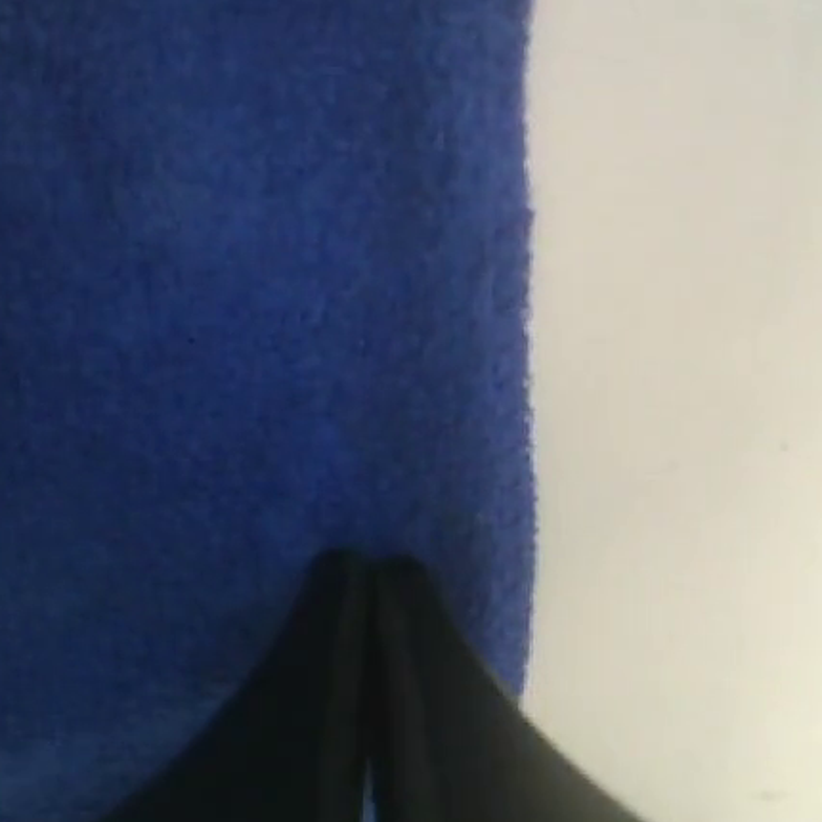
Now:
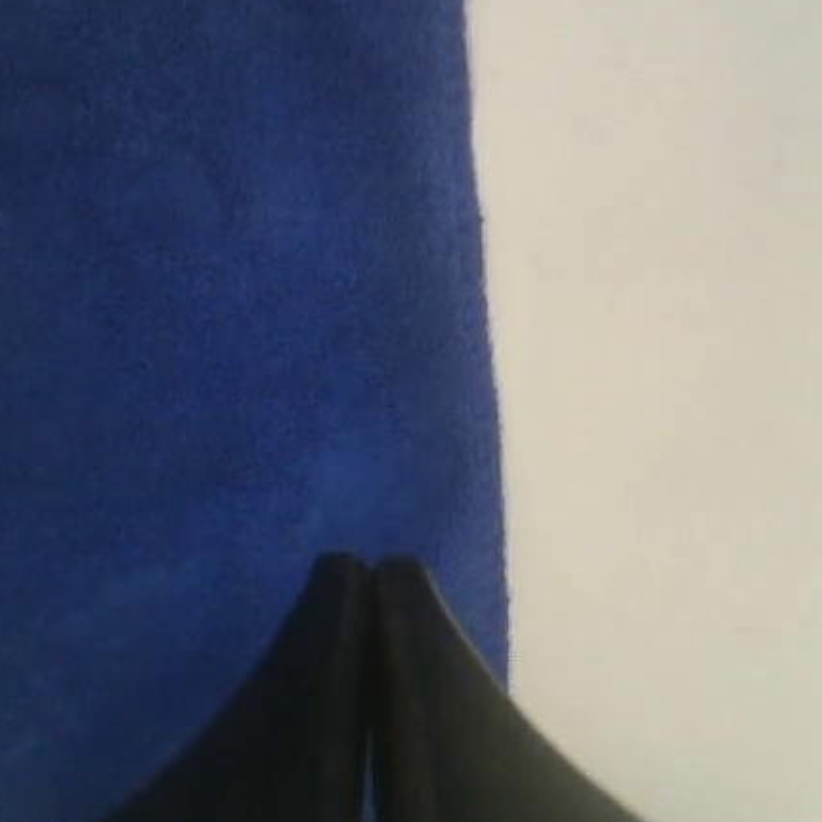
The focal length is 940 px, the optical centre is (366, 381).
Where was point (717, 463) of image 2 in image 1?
[813, 534]
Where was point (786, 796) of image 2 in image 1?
out of view
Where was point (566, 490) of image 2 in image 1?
[592, 576]
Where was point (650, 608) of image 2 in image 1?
[690, 725]
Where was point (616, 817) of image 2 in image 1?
on the gripper
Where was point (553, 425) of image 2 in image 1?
[582, 485]
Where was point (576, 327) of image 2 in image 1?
[634, 339]
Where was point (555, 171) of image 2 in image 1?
[631, 75]
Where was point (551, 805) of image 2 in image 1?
on the gripper
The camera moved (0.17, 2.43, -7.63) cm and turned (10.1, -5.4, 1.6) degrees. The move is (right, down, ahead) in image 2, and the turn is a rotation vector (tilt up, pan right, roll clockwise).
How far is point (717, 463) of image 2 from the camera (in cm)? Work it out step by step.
In image 1: (813, 534)
Lens distortion: small
Corrected for the turn = (813, 534) rotated by (-10.1, 5.4, -1.6) degrees = (959, 709)
Parallax in y = 709 − 463 = 246 px
Pixels from centre = 709 − 381 = 328 px
Depth = (focal length × move down − pixels from centre × move ahead) / parallax = (940 × 2.43 − 328 × (-7.63)) / 246 = (2284.2 − (-2502.64)) / 246 = 4786.84 / 246 = 19.5 cm
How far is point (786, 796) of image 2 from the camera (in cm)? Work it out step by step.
In image 1: out of view, so can't triangulate
Depth by eye ≈ 21.3 cm
